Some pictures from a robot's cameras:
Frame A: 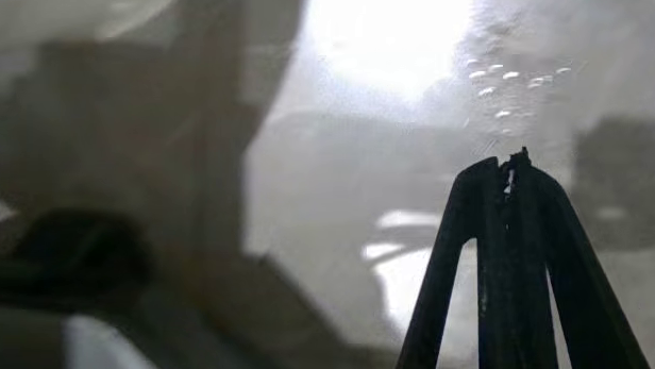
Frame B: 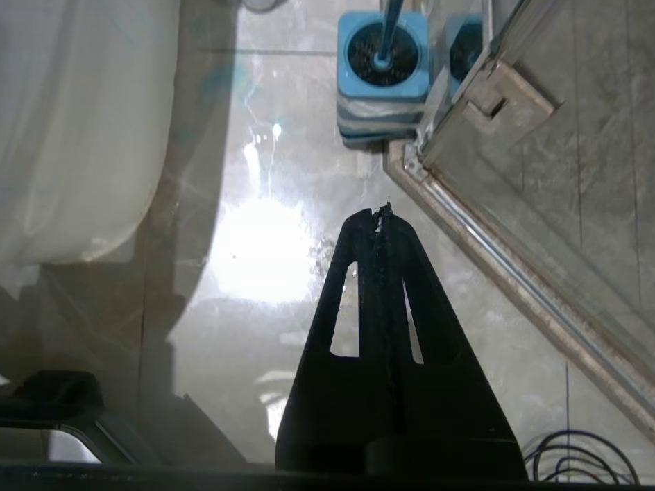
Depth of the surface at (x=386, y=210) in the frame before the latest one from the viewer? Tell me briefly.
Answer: 59.7 cm, roughly.
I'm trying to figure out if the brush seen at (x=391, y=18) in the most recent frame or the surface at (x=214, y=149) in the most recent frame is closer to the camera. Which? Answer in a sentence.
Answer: That's the brush seen at (x=391, y=18) in the most recent frame.
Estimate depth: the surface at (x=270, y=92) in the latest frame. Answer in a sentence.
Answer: That's 64.0 cm.
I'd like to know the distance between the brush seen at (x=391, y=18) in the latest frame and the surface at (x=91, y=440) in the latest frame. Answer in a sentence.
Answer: They're about 45.4 cm apart.
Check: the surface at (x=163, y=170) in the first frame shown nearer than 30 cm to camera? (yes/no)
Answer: no
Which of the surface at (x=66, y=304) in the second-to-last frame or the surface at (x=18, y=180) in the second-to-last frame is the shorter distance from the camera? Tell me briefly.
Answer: Should be the surface at (x=66, y=304) in the second-to-last frame.
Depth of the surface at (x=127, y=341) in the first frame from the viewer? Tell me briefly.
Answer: About 40.4 cm.
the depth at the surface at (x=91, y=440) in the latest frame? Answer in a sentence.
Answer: The surface at (x=91, y=440) in the latest frame sits about 37.0 cm away.
